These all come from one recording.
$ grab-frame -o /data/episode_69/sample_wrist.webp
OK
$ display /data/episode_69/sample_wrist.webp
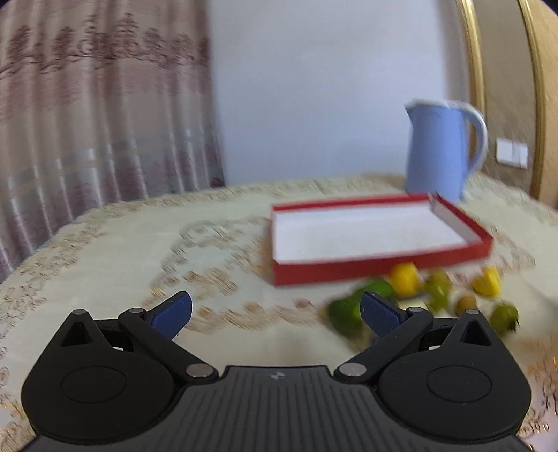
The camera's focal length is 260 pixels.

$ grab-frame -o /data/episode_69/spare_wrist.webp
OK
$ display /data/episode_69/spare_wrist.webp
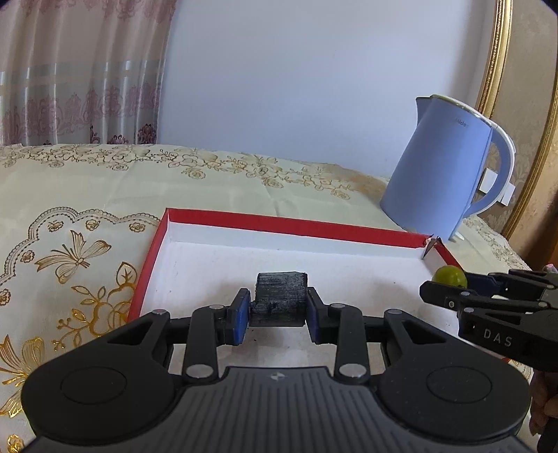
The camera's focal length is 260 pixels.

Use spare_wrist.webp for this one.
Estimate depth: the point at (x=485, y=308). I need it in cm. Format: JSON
{"estimate_cm": 13.0}
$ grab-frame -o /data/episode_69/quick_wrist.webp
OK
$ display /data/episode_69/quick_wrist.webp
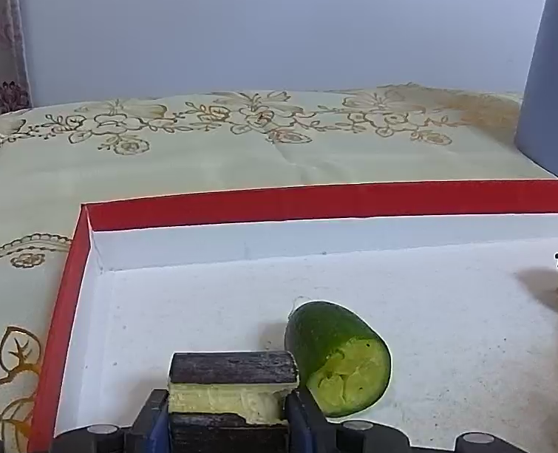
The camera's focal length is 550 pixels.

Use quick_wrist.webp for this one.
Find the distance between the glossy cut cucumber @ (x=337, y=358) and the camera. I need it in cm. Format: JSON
{"estimate_cm": 17.0}
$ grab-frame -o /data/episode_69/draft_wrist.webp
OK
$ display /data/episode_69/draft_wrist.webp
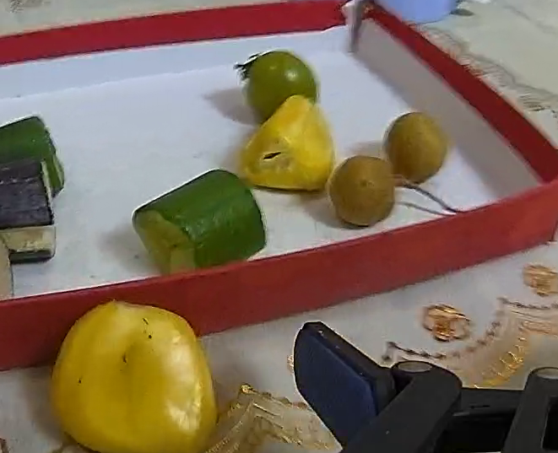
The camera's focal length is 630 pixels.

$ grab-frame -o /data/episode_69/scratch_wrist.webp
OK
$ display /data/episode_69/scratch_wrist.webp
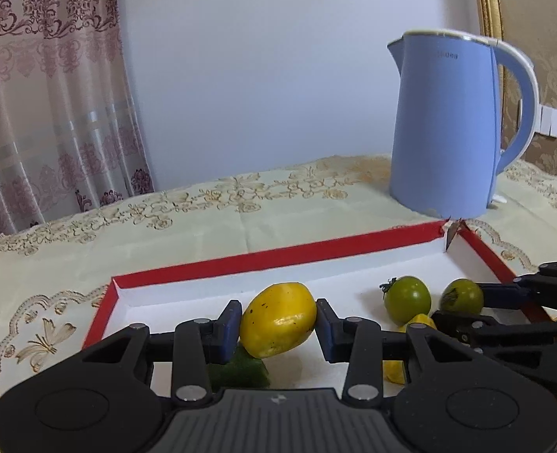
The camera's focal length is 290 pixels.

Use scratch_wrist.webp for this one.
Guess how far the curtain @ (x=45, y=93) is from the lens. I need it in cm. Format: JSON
{"estimate_cm": 64.3}
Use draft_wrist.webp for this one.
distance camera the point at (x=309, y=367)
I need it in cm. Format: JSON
{"estimate_cm": 13.7}
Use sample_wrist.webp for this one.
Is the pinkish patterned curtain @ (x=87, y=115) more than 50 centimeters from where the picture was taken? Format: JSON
{"estimate": true}
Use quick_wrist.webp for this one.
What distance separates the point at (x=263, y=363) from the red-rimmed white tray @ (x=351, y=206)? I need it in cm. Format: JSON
{"estimate_cm": 13.4}
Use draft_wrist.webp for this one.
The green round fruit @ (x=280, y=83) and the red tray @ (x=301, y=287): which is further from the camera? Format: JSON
{"estimate": "green round fruit"}
